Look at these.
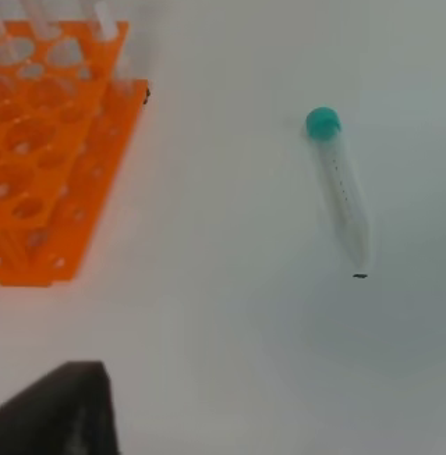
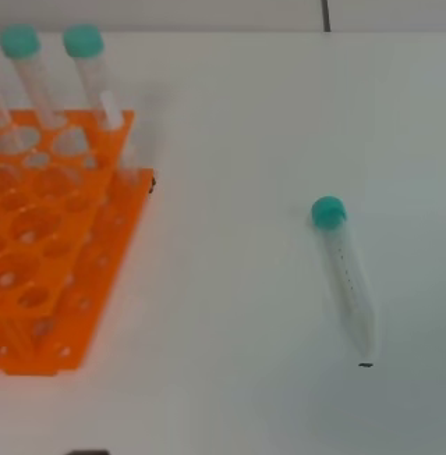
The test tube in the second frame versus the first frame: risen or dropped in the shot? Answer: Dropped.
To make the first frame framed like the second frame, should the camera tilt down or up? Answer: Up.
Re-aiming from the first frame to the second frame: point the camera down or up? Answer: Up.
